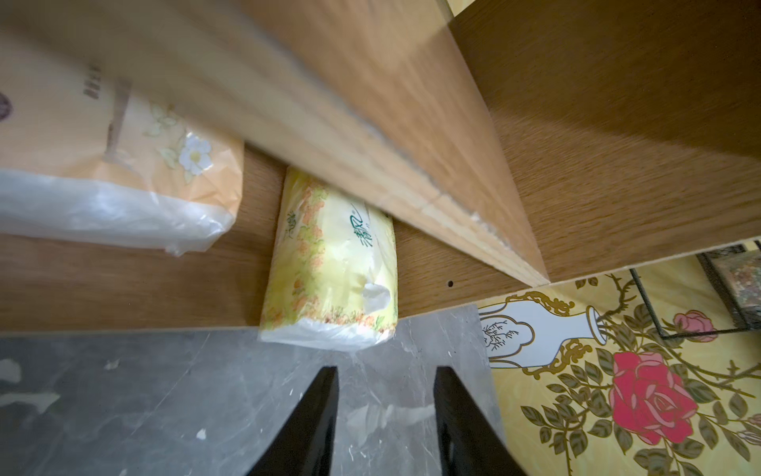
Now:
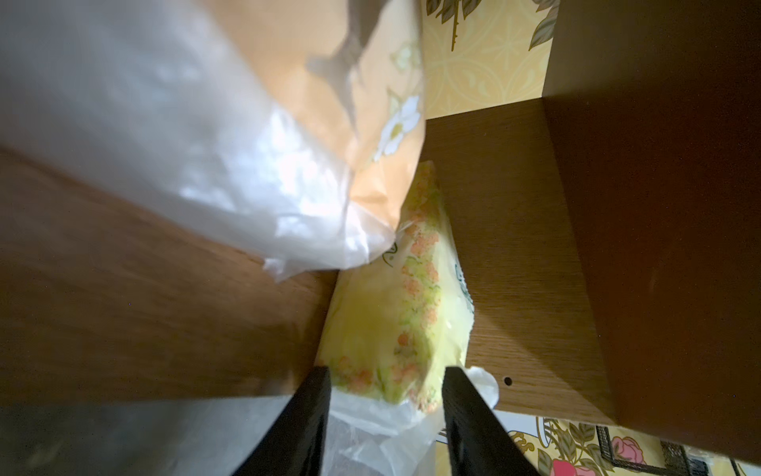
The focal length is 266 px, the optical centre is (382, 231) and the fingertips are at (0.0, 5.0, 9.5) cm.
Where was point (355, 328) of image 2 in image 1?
[276, 288]
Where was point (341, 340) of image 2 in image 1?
[270, 297]
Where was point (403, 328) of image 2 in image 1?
[297, 277]
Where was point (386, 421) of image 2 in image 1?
[305, 336]
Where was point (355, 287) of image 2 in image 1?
[277, 261]
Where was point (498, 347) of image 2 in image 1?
[439, 260]
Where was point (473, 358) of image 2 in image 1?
[423, 276]
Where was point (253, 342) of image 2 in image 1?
[205, 298]
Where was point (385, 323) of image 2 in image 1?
[288, 277]
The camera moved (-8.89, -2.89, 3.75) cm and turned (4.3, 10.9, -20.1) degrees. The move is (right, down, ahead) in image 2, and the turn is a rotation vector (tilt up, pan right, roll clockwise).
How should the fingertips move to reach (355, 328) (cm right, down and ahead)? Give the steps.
In image 1: (276, 288)
Lens distortion: small
Corrected for the turn = (276, 288) rotated by (-4.3, -10.9, 20.1) degrees = (191, 262)
Parallax in x = 191 - 355 = -164 px
Pixels from centre = 191 - 382 = -191 px
Depth = (focal length * move right - pixels from centre * move ahead) / parallax = (266 * (-8.89) - (-191) * 3.75) / (-164) = (-2364.74 - (-716.25)) / (-164) = -1648.49 / (-164) = 10.1 cm
Right of the camera ≈ -1.0 cm
Down from the camera ≈ 3.4 cm
Offset = (right, down, depth) - fingertips = (-1.0, 3.4, 10.1) - (0.0, 5.0, 9.5) = (-1.0, -1.6, 0.6) cm
Between the fingers? maybe
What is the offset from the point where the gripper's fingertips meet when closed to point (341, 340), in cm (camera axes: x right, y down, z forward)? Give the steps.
In image 1: (270, 297)
Lens distortion: small
Corrected for the turn = (270, 297) rotated by (-4.3, -10.9, 20.1) degrees = (180, 269)
Parallax in x = 180 - 341 = -161 px
Pixels from centre = 180 - 382 = -202 px
Depth = (focal length * move right - pixels from centre * move ahead) / parallax = (266 * (-8.89) - (-202) * 3.75) / (-161) = (-2364.74 - (-757.5)) / (-161) = -1607.24 / (-161) = 10.0 cm
Right of the camera ≈ -1.5 cm
Down from the camera ≈ 3.8 cm
Offset = (right, down, depth) - fingertips = (-1.5, 3.8, 10.0) - (0.0, 5.0, 9.5) = (-1.5, -1.2, 0.5) cm
Between the fingers? maybe
